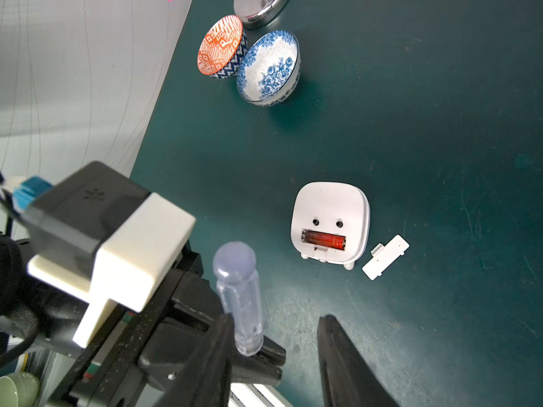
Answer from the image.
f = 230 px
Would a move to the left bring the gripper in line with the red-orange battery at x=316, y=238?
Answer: Nope.
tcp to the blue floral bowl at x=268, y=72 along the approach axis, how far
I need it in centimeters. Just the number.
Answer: 37.7
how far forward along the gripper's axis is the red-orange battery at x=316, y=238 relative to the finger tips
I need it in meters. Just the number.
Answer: 0.171
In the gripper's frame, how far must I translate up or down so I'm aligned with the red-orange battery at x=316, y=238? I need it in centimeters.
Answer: down by 7.7
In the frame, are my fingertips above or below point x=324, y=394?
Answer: Above.
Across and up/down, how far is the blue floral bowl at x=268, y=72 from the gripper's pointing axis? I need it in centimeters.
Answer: left by 0.5 / up by 9.5
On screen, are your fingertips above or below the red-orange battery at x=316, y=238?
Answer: Below.
